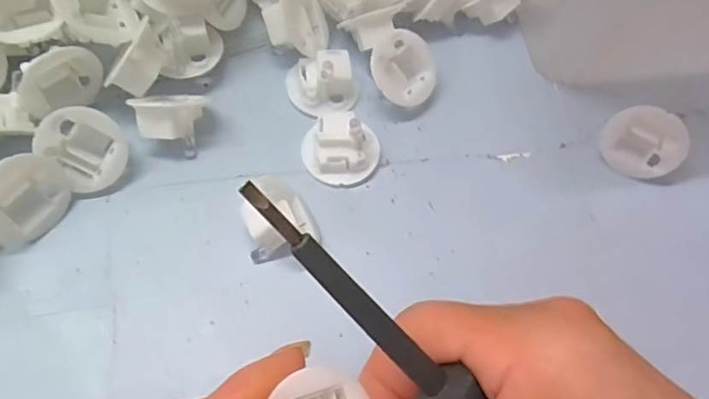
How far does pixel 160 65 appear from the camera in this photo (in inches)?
9.16

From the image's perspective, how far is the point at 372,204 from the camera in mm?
241

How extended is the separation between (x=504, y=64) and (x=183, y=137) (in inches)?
6.06

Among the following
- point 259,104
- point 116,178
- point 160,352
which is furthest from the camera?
point 259,104

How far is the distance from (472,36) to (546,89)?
44mm

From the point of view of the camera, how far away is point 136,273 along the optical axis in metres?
0.219

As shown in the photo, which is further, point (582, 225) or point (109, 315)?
point (582, 225)

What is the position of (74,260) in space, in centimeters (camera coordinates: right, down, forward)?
(-10.7, 2.3, 22.0)

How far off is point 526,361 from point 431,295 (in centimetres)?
9.6

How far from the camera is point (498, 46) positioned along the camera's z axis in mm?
283

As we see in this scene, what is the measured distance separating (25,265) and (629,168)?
25.0 centimetres

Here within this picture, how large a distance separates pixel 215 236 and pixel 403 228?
76 millimetres

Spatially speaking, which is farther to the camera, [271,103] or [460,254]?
[271,103]

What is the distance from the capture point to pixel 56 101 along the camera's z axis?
0.754 ft

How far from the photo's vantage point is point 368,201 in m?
0.241

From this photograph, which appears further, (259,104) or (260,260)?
(259,104)

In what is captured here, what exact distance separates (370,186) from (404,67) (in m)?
0.056

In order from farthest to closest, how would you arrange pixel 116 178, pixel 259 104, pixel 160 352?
pixel 259 104, pixel 116 178, pixel 160 352

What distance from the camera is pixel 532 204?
0.810 ft

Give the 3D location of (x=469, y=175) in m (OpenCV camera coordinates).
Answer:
(0.050, -0.011, 0.250)

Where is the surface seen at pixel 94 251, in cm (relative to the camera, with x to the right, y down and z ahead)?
(-10.0, 2.0, 22.1)

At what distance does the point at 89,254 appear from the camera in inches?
8.71

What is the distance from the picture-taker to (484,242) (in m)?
0.238
